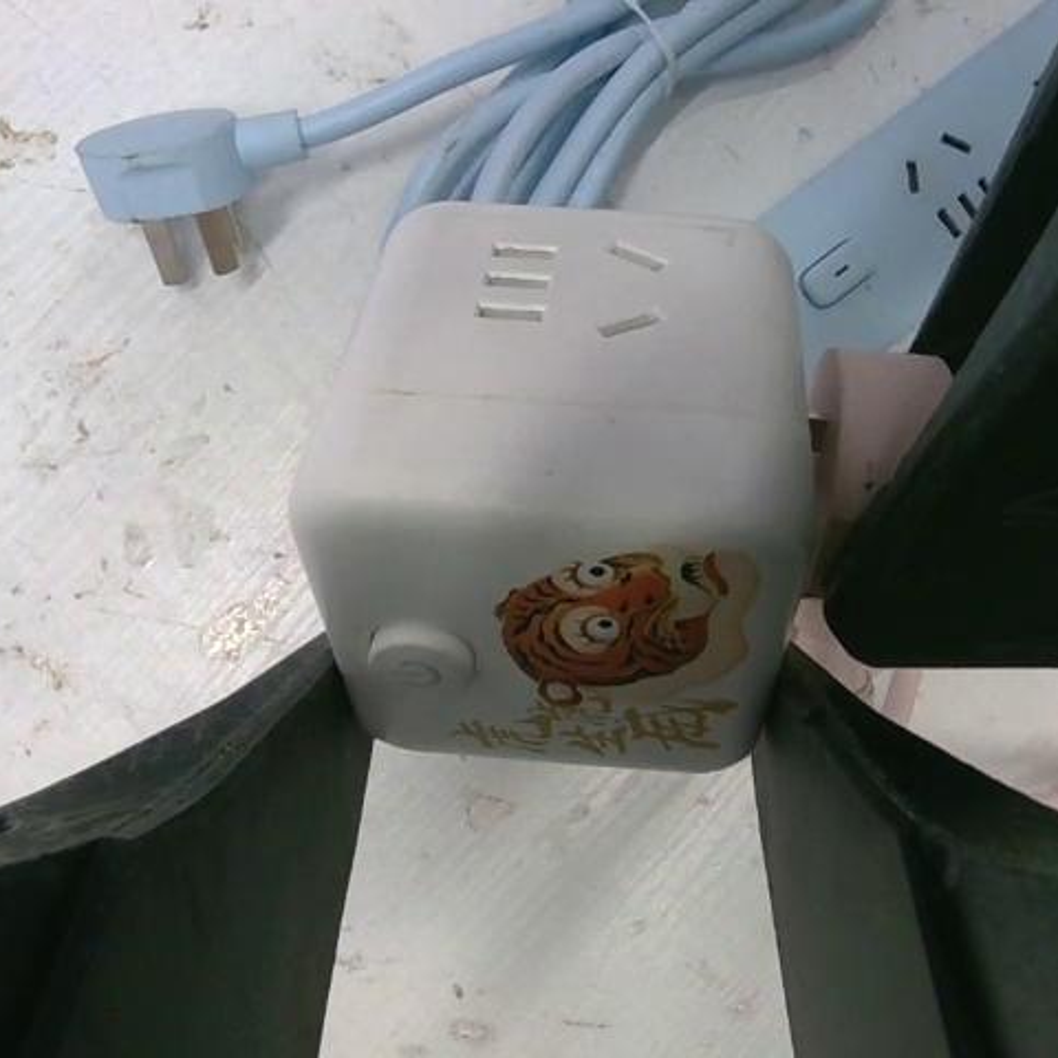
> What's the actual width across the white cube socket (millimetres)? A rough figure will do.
It's about 54 millimetres across.
